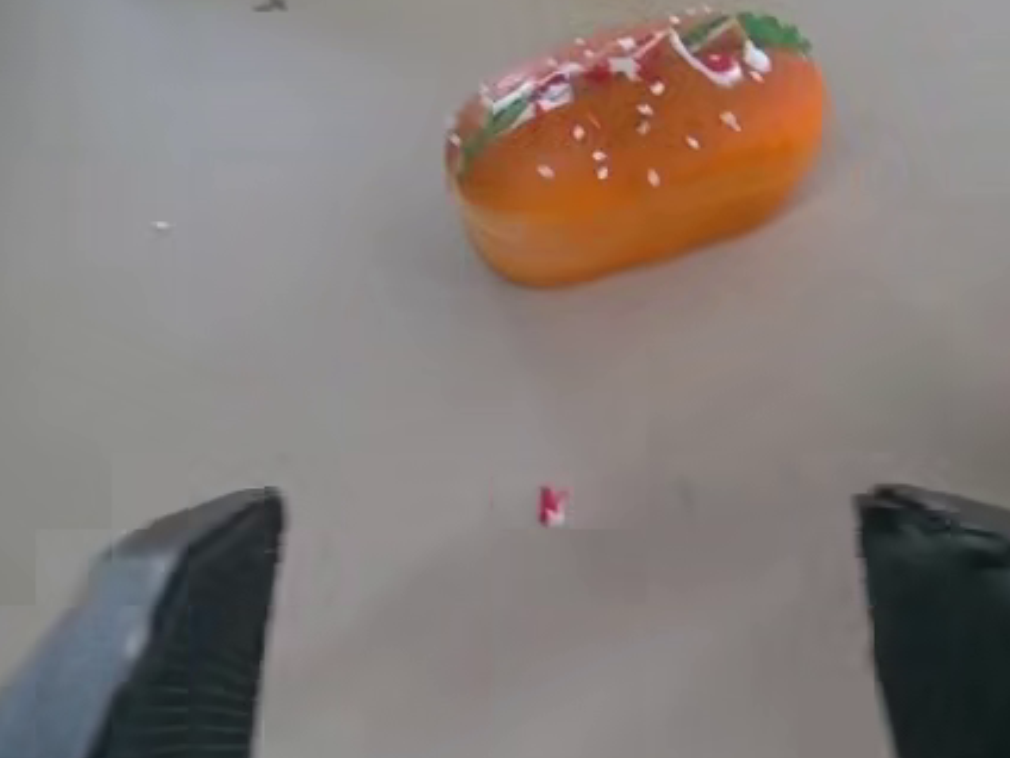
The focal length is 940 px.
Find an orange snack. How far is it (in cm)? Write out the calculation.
Position in the image: (649, 141)
Edge pixels: (457, 195), (822, 92)
Apparent size = sqrt((822 - 457)^2 + (195 - 92)^2) = 379 px
Actual size: about 7.8 cm
Depth = focal length * actual size / apparent size = 940 * 7.8 / 379 = 19.3 cm
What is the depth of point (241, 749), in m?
0.08
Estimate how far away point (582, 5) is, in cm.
25.7
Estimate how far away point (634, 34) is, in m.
0.19
